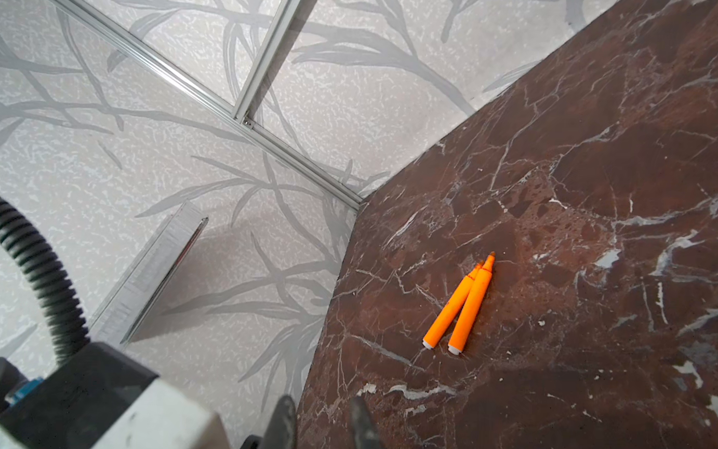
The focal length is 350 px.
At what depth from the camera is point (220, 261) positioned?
2.442ft

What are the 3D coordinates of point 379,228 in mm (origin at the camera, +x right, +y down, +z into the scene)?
(38, 8, 779)

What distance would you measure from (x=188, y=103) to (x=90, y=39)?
247mm

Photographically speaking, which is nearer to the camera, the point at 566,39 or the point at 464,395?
the point at 464,395

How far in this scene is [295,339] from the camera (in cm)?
78.4

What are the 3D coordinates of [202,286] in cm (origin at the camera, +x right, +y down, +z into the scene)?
(-33.0, 12.1, 70.5)

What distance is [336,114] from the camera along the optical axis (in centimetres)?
81.1

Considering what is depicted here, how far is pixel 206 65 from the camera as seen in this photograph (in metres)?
0.787

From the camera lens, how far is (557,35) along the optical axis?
1.937 feet

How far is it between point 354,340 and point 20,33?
91.0cm

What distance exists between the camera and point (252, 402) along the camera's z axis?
0.689 metres

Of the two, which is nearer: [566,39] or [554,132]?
[554,132]

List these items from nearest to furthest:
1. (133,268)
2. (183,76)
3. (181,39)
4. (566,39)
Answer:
(133,268)
(566,39)
(181,39)
(183,76)

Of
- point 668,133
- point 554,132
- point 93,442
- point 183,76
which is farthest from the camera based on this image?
point 183,76

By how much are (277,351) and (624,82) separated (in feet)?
2.309

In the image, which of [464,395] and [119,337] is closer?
[464,395]

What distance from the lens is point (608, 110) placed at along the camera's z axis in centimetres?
43.0

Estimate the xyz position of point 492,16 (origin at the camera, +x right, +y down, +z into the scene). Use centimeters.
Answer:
(21.4, -31.8, 59.5)

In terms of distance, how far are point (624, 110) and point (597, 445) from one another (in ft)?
1.034

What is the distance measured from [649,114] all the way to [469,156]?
257 millimetres

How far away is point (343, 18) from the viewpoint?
64.5 cm

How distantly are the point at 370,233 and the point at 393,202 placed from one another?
81 mm

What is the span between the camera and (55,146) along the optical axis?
0.625m
